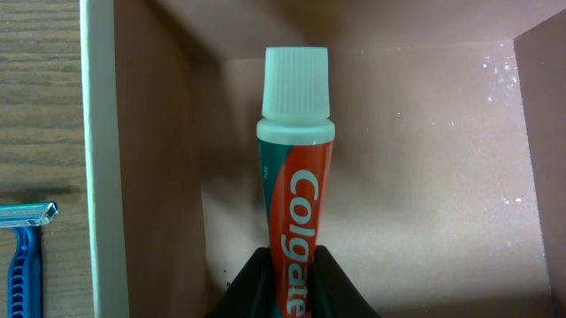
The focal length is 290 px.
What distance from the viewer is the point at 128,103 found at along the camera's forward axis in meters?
0.08

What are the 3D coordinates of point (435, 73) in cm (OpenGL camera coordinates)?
(8.5, 4.9, -16.2)

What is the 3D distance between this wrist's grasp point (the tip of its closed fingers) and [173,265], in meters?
0.04

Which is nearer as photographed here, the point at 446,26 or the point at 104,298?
the point at 104,298

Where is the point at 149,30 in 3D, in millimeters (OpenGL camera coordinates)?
(-49, 47, -103)

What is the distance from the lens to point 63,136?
0.515ft

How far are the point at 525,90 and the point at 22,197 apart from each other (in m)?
0.28

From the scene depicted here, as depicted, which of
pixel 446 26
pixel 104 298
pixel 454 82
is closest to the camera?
pixel 104 298

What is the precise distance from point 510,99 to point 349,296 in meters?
0.17

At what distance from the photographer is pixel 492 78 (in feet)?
0.53

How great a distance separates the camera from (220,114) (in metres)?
0.16

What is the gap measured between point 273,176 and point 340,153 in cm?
9.2

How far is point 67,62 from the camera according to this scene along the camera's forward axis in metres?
0.16

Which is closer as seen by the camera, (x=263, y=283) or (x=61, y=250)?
(x=263, y=283)

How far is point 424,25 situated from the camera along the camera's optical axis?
13.5cm

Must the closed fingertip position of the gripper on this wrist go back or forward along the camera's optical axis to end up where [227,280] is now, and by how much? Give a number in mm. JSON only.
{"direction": "forward", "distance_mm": 57}

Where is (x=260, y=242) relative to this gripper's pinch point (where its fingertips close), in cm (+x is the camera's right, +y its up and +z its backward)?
(-1.3, -1.1, -5.9)

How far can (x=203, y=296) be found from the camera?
0.463ft

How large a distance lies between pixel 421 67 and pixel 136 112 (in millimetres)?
148

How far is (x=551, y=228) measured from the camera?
15.3 cm

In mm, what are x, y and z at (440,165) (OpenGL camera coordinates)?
(86, -3, -159)

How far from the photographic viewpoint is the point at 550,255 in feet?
0.51

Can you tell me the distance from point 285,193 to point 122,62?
0.06 m

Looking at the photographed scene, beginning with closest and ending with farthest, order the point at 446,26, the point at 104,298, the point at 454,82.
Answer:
1. the point at 104,298
2. the point at 446,26
3. the point at 454,82

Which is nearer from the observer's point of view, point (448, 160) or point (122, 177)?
point (122, 177)

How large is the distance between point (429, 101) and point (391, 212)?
66 millimetres

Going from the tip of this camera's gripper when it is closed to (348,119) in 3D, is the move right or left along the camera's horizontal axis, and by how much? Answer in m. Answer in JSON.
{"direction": "right", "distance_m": 0.036}
